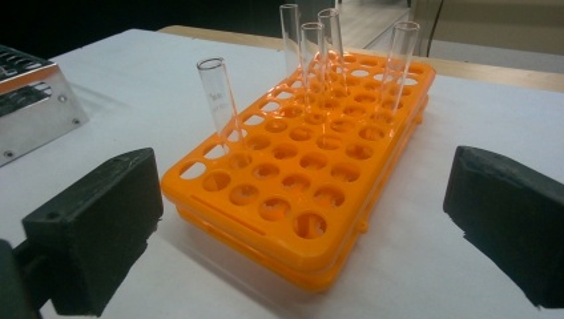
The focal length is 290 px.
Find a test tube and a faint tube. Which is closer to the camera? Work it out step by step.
Test tube: at (311, 44), depth ≈ 19.5 cm
Faint tube: at (406, 28), depth ≈ 17.4 cm
Comparison: 17.4 < 19.5
Closer: faint tube
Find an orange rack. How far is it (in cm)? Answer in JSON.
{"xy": [285, 206], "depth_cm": 16.7}
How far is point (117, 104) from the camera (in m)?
0.38
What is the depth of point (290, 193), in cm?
17.1
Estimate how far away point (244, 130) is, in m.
0.23
